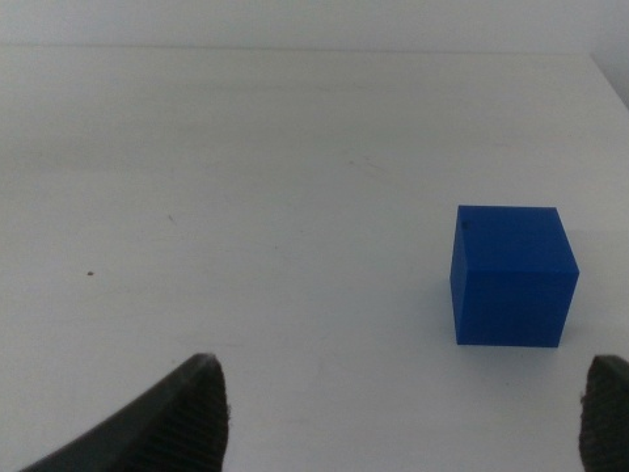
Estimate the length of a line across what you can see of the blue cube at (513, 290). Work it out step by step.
True size ~ 7.0 cm
Edge pixels: (512, 345), (516, 207)
Size in the image = sqrt((516 - 512)**2 + (345 - 207)**2) = 138 px
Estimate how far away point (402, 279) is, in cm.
34.3
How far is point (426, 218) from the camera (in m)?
0.390
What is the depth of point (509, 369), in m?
0.295
